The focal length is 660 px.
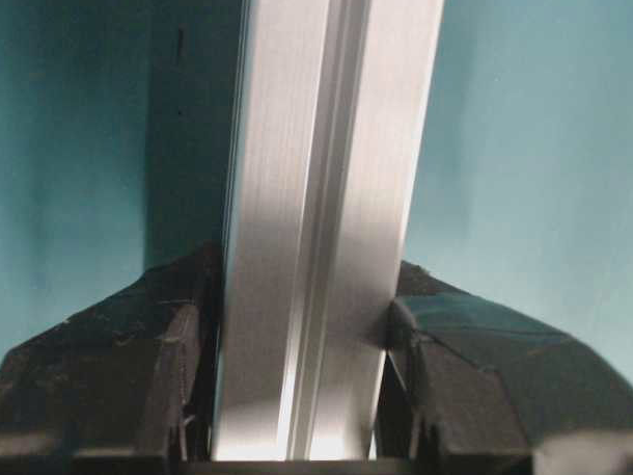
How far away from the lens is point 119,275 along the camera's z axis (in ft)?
0.48

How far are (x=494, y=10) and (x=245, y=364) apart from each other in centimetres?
9.1

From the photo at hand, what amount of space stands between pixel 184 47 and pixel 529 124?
0.258ft

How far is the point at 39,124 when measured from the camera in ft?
0.44

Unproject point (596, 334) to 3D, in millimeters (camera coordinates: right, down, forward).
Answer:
(72, 25, 171)

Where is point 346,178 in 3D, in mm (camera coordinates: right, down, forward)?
(5, -9, 106)

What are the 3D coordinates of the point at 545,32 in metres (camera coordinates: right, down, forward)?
(0.050, -0.045, 0.145)

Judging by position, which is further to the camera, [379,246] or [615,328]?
[615,328]

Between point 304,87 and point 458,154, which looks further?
point 458,154

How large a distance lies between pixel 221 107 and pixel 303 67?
0.04 m

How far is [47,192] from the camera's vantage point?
140 millimetres

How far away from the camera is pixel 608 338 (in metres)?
0.17

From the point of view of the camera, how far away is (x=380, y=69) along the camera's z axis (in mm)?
103

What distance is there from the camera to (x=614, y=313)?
0.558 feet

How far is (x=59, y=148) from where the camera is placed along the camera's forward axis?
13.7 cm

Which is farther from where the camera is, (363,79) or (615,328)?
(615,328)

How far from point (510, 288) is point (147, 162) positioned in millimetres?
92

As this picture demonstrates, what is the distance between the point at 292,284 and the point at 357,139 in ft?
0.09

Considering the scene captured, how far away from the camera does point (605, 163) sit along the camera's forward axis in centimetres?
15.6

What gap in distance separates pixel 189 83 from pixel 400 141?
5.2cm

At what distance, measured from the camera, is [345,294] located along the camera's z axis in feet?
0.36
